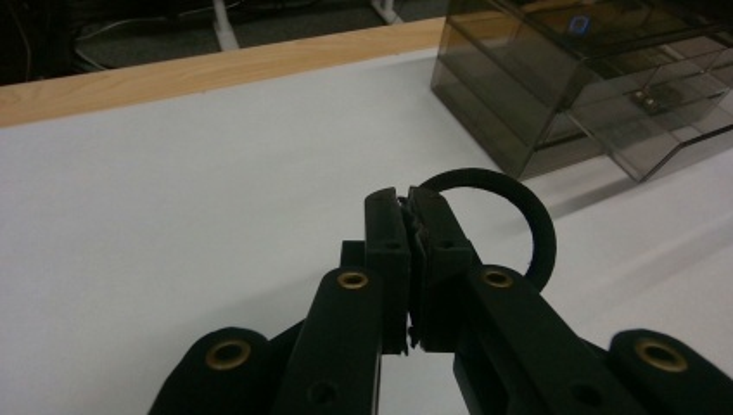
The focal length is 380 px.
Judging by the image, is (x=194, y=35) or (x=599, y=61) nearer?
(x=599, y=61)

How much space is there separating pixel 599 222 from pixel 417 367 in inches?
7.15

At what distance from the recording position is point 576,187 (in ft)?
0.990

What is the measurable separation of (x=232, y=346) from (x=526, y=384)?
4.4cm

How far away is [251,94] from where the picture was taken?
34.3cm

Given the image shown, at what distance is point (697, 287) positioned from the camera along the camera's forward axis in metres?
0.251

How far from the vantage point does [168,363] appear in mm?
201

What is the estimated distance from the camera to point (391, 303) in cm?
8.2

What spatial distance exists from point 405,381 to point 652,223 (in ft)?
0.746

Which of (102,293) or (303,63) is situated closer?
(102,293)

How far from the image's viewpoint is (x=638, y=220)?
0.285 m

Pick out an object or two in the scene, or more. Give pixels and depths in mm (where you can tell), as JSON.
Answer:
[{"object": "ring", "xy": [509, 215]}, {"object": "drawer box", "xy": [595, 78], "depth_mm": 220}]

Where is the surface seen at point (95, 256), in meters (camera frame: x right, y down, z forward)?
(-0.173, 0.031, 0.237)

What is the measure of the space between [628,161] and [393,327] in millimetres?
199

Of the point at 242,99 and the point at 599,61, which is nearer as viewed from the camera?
the point at 599,61

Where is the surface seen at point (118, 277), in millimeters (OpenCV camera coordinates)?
(-153, 43, 230)

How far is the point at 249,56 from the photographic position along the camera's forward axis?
412 millimetres

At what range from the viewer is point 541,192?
295mm
